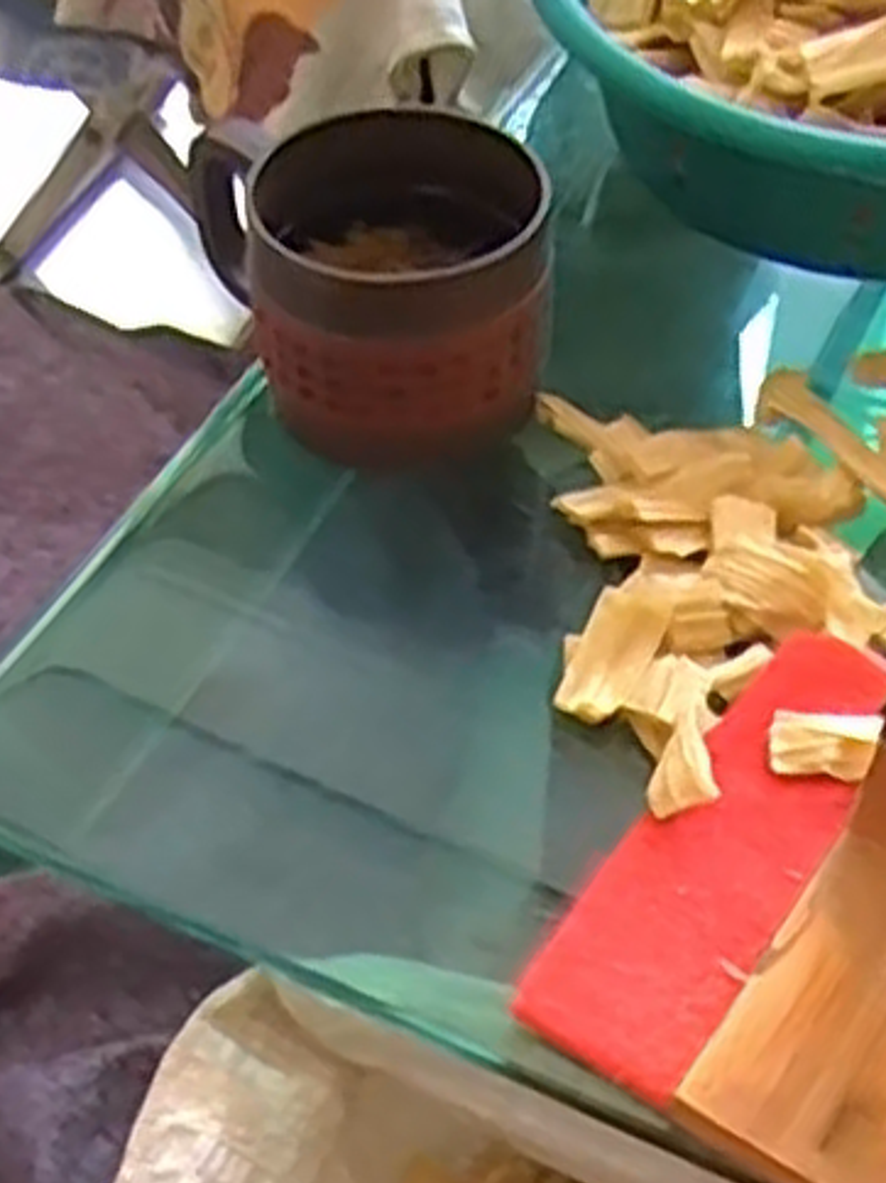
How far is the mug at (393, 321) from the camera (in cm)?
50.1
